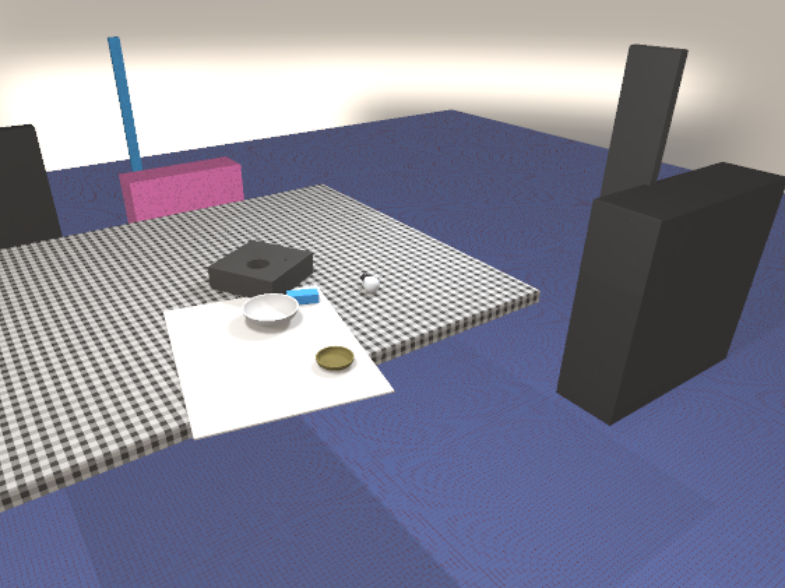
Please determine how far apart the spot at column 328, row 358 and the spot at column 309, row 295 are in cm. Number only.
18.4

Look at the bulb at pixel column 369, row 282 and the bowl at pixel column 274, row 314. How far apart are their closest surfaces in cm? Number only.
14.2

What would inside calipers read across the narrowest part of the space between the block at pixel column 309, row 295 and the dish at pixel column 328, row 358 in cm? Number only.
16.4

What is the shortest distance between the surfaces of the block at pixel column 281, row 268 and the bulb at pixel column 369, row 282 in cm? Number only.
10.4

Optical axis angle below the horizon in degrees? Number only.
27

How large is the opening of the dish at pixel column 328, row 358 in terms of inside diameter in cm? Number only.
5.3

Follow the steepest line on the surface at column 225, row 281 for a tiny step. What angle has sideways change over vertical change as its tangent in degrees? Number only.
0

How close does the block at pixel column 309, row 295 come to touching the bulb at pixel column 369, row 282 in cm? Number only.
8.7

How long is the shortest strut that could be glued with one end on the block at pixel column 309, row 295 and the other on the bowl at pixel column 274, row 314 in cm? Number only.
0.9

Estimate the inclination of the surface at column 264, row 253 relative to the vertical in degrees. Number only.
88

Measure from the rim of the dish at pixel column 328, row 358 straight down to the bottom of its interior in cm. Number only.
0.9

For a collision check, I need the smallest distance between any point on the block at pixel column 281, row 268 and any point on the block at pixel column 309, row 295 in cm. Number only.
1.3

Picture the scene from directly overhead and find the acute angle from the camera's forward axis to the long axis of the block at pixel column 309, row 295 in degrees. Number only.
76

